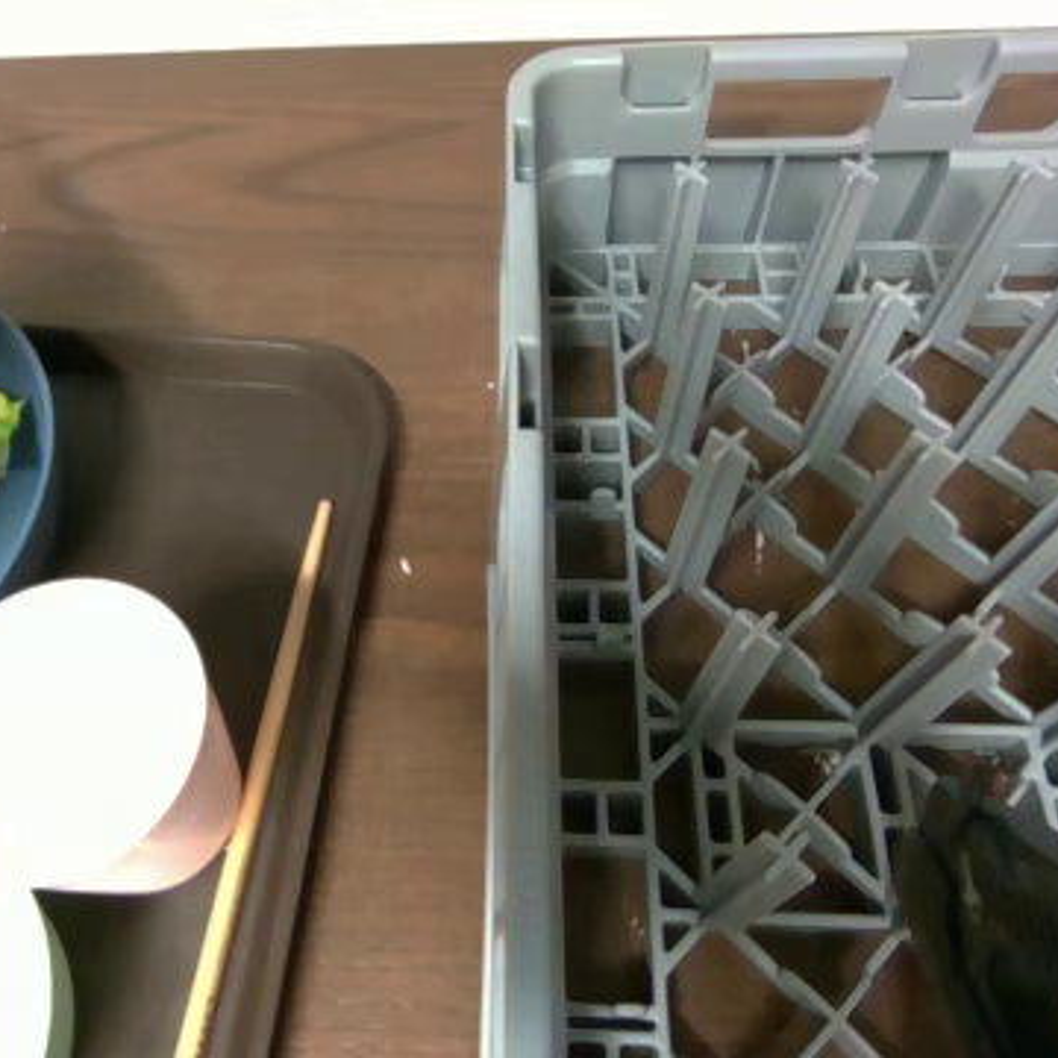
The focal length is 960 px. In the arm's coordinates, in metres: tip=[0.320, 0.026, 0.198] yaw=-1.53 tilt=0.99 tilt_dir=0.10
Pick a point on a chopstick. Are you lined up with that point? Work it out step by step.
Chopstick: at (239, 850)
Spot straight below the gripper: (477, 1014)
Offset right in the image ≈ -0.073 m
Offset up in the image ≈ 0.049 m
Image right, in the arm's axes = (cos(yaw), sin(yaw)) = (cos(-1.53), sin(-1.53)) = (0.041, -0.999)
Image up, in the arm's axes = (-sin(yaw), cos(yaw)) = (0.999, 0.041)
Move = offset right * image right + offset up * image up = -0.073 * (0.041, -0.999) + 0.049 * (0.999, 0.041) = (0.046, 0.075) m
Goal = tip + move = (0.320, 0.026) + (0.046, 0.075) = (0.366, 0.101) m
Length of the move = sqrt(0.046^2 + 0.075^2) = 0.088 m
Lined up (within 0.02 m)? 0.088 >= 0.02, so no
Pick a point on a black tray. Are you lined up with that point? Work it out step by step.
Black tray: at (218, 430)
Spot straight below the gripper: (477, 1014)
Offset right in the image ≈ -0.099 m
Offset up in the image ≈ 0.211 m
Image right, in the arm's axes = (cos(yaw), sin(yaw)) = (cos(-1.53), sin(-1.53)) = (0.041, -0.999)
Image up, in the arm's axes = (-sin(yaw), cos(yaw)) = (0.999, 0.041)
Move = offset right * image right + offset up * image up = -0.099 * (0.041, -0.999) + 0.211 * (0.999, 0.041) = (0.207, 0.108) m
Goal = tip + move = (0.320, 0.026) + (0.207, 0.108) = (0.527, 0.134) m
Length of the move = sqrt(0.207^2 + 0.108^2) = 0.233 m
Lined up (within 0.02 m)? 0.233 >= 0.02, so no
